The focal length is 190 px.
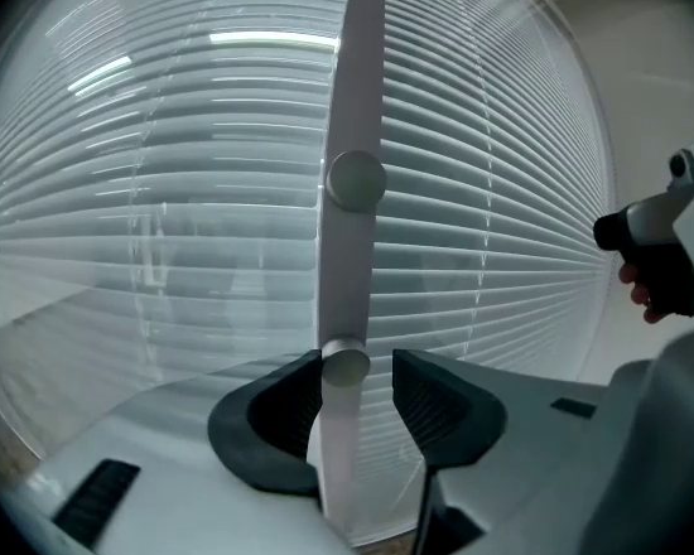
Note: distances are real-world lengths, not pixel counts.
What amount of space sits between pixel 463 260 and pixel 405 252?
75 mm

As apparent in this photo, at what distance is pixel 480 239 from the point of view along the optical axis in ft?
0.598

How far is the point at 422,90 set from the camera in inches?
4.96

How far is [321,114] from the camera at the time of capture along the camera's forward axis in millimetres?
115

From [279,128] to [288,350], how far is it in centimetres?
17.4

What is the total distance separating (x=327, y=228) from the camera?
99 mm

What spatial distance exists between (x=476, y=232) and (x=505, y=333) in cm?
17.6

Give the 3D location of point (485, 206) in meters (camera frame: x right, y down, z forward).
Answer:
(0.156, -0.078, 0.174)

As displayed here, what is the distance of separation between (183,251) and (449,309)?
25.2 cm

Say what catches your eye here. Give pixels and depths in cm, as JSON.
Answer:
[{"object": "knob", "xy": [343, 367], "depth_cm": 10.4}]

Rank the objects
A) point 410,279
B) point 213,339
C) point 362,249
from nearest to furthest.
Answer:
point 362,249, point 213,339, point 410,279

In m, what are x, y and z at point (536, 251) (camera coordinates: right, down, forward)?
(0.288, -0.033, 0.211)

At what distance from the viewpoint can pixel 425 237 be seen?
16.7cm

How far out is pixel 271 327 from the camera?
0.146 metres

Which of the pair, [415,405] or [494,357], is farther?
[494,357]

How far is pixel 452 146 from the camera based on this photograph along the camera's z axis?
150mm

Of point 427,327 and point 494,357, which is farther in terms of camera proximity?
point 494,357

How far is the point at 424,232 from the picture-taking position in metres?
0.165
